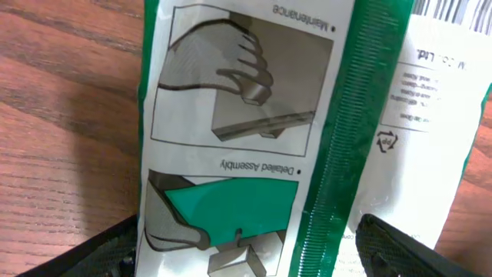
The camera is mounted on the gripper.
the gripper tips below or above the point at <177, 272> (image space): Above
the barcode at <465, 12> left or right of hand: Right
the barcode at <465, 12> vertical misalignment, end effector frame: 7.4 centimeters up
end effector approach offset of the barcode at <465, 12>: 3.3 centimeters
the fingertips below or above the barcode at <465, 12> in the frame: Below
